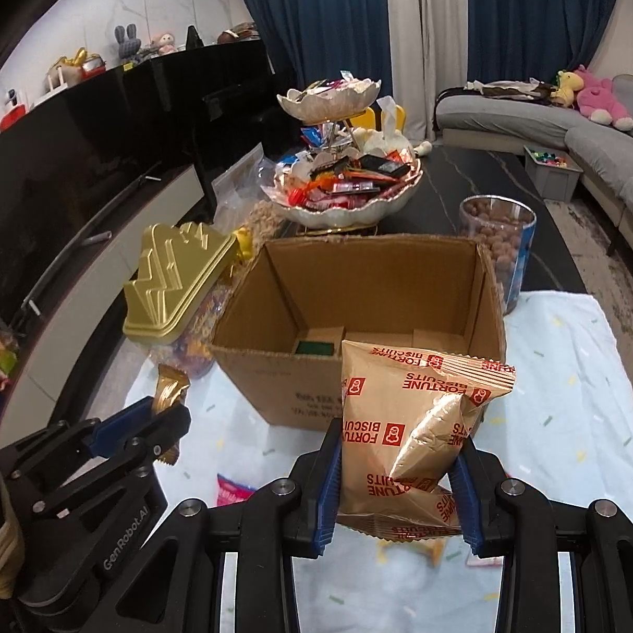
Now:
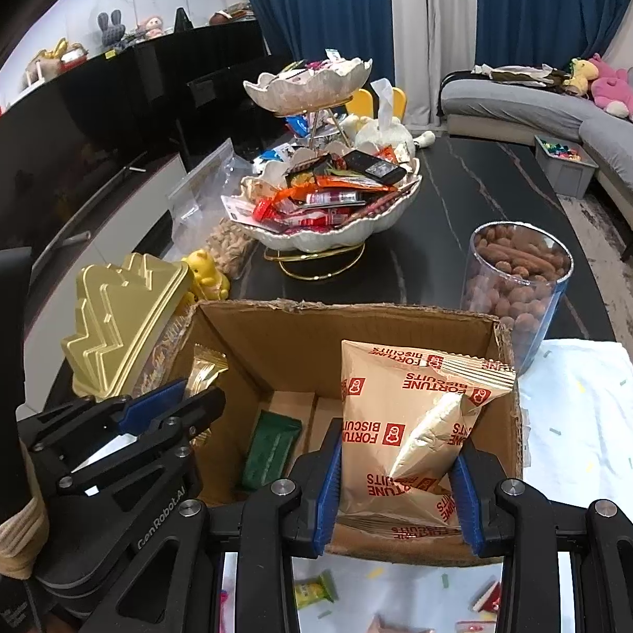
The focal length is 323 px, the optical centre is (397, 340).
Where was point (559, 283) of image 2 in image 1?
[525, 228]
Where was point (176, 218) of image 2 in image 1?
[219, 202]
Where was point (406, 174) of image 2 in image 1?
[410, 171]
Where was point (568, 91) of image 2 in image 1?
[554, 102]
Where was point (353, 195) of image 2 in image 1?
[370, 184]
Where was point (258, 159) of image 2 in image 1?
[281, 163]
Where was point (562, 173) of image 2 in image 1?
[550, 179]
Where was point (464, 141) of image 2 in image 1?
[458, 151]
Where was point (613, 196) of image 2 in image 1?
[597, 197]
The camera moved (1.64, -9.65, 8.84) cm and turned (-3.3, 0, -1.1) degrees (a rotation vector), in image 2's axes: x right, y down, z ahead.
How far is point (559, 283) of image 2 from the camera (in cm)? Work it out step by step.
Same point in image 1: (525, 228)
Lens distortion: too large to triangulate
Estimated depth ≈ 23.4 cm
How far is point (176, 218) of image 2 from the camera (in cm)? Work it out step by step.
Same point in image 1: (219, 202)
Lens distortion: too large to triangulate
Estimated depth ≈ 36.4 cm
